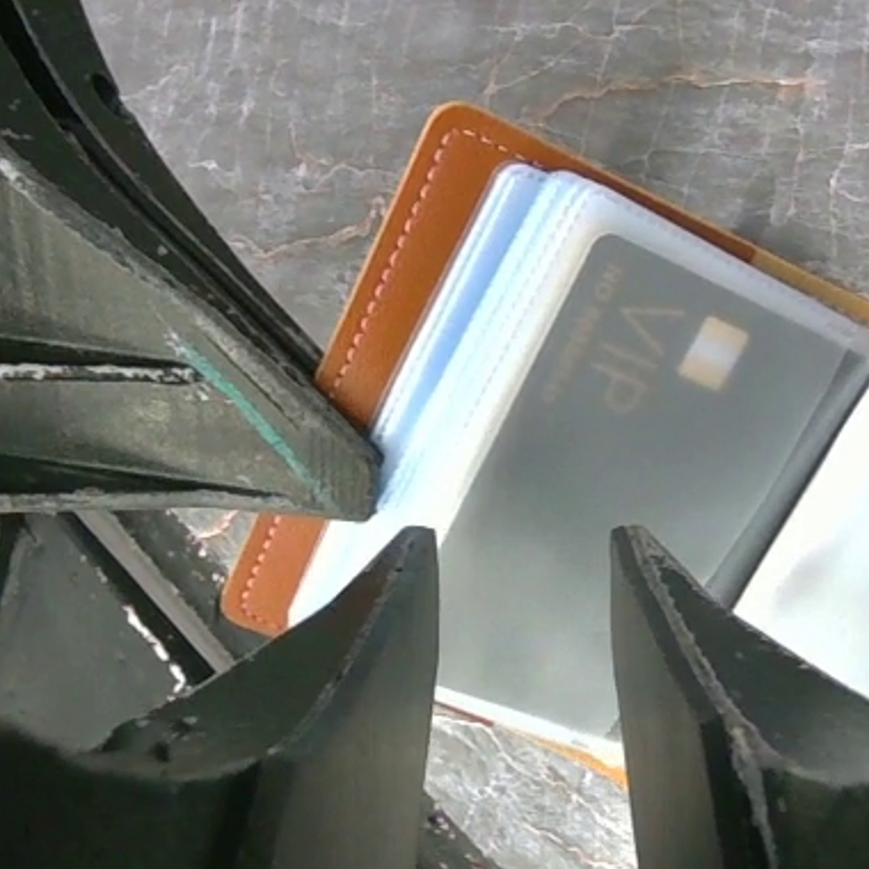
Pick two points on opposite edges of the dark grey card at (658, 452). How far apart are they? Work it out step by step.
Real size: about 8.2 cm
Opposite edges: (524, 712), (740, 294)
Apparent size = sqrt((740 - 524)^2 + (712 - 294)^2) = 471 px
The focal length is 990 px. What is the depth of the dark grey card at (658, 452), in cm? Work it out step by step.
Depth = focal length * real size / apparent size = 990 * 8.2 / 471 = 17.2 cm
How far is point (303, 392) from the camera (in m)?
0.159
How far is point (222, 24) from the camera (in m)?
0.299
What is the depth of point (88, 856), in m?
0.037
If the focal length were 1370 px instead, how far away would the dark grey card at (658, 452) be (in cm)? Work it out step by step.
Depth = focal length * real size / apparent size = 1370 * 8.2 / 471 = 23.9 cm
